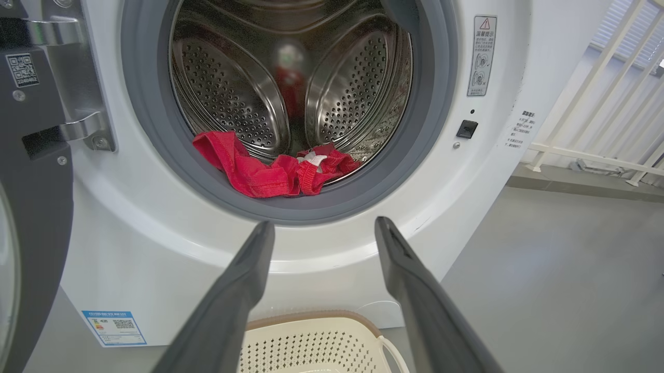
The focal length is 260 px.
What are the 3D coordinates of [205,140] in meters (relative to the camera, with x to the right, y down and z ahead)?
(-0.150, -0.049, 0.301)

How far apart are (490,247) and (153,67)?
3.198 ft

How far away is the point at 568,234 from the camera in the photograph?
3.251 ft

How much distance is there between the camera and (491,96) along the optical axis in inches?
11.22

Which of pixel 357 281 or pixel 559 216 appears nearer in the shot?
pixel 357 281

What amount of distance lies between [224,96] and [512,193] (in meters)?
1.338

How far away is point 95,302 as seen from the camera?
12.46 inches

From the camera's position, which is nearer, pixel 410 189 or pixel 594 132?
pixel 410 189

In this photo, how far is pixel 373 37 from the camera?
504 millimetres

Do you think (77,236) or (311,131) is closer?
(77,236)

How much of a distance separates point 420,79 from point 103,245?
15.66 inches

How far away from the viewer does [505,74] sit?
26.9 centimetres

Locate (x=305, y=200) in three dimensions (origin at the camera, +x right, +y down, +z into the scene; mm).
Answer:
(-35, 28, 348)

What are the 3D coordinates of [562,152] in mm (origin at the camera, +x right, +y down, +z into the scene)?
(1258, -155, 1330)

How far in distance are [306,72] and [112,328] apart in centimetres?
53.4

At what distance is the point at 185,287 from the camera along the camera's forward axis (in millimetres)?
332

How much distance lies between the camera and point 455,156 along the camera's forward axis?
322 millimetres

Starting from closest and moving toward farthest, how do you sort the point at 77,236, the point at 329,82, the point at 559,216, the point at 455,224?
1. the point at 77,236
2. the point at 455,224
3. the point at 329,82
4. the point at 559,216

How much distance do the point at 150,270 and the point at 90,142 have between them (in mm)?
165

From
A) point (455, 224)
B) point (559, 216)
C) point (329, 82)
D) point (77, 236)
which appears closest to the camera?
point (77, 236)

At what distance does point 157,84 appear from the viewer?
21.7 cm

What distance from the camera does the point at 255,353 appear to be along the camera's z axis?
0.386 m

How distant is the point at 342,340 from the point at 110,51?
1.575ft
